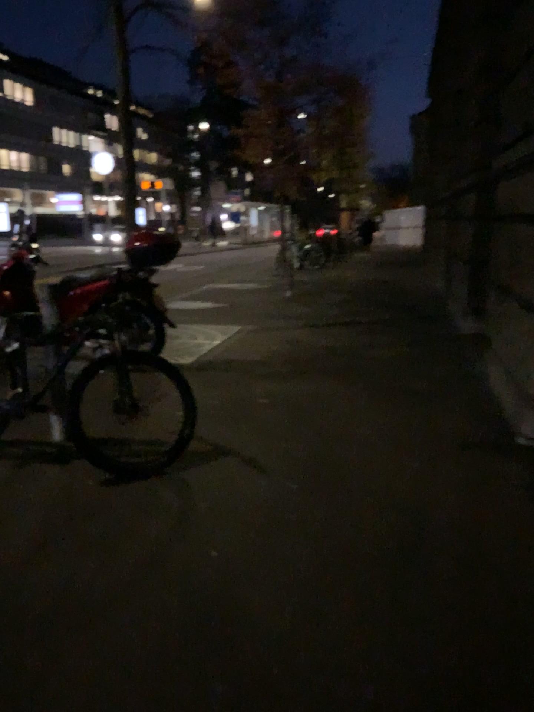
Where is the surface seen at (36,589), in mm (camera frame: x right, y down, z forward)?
(-822, 864, 2135)

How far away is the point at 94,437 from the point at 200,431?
0.63 m

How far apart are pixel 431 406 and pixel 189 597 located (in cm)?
253

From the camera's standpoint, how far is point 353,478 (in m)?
3.03

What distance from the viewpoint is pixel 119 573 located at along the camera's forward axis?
222 centimetres

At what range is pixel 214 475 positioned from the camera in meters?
3.06

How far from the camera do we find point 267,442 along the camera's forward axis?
11.5 feet

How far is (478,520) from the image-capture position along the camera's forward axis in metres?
2.59

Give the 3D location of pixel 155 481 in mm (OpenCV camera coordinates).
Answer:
(-552, 667, 2992)

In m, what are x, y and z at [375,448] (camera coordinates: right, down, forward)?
(0.63, 0.57, 3.41)

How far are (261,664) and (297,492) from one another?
3.73 ft

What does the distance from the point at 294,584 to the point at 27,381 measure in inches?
79.4

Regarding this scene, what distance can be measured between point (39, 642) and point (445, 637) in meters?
1.28

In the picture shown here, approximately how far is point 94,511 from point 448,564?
59.9 inches

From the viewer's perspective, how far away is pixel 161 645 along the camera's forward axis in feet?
6.09

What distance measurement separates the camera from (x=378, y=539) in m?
2.45

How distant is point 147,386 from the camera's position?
4180 mm

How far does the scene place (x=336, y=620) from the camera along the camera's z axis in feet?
6.49
